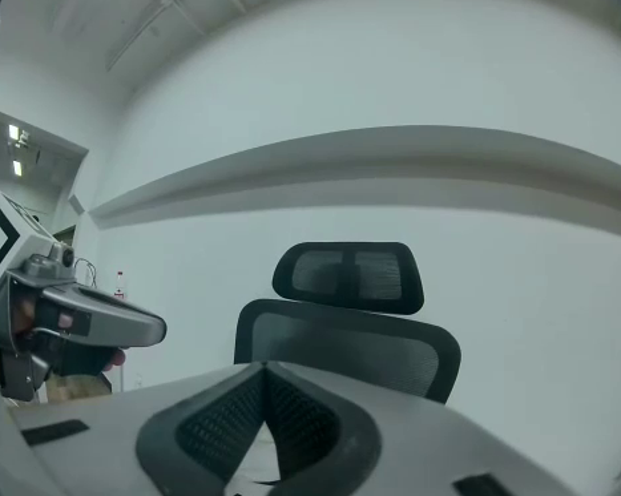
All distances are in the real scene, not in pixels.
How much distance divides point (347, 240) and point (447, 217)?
29.6cm

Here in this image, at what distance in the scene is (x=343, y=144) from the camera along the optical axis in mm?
584

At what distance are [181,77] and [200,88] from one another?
43.1 centimetres

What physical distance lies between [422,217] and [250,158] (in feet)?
1.919

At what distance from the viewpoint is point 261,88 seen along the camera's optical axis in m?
0.630

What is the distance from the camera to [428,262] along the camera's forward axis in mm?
532

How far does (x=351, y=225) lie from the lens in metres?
0.614

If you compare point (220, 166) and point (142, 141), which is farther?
point (142, 141)

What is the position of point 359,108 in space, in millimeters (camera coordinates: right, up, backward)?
(146, 377, -494)

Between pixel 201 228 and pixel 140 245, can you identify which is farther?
pixel 140 245

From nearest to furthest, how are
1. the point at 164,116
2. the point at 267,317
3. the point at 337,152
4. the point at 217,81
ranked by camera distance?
the point at 267,317 → the point at 337,152 → the point at 217,81 → the point at 164,116

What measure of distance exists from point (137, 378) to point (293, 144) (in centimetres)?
147.0

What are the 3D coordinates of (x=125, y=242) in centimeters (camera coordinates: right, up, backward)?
(-125.5, 5.0, -102.2)

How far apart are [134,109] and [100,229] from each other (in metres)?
1.147

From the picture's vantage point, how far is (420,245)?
54.7cm

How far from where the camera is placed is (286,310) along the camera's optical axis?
50.7cm

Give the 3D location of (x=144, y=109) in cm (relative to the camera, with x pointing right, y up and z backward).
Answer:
(-123.1, 112.0, -105.5)

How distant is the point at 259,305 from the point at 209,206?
1.784 feet

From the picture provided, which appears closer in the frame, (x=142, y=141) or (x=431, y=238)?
(x=431, y=238)

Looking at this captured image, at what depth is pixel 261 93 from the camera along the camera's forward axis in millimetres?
624

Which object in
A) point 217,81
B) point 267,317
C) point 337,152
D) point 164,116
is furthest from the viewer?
point 164,116

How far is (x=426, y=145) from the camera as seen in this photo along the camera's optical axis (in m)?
0.537

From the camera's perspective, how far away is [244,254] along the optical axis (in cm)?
70.7
